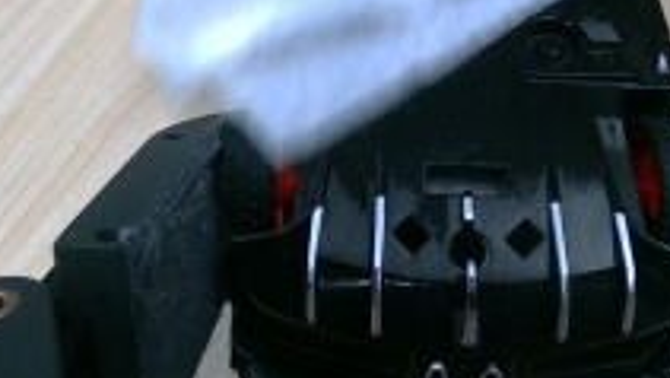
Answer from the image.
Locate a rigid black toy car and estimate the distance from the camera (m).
<471, 258>, 0.08 meters
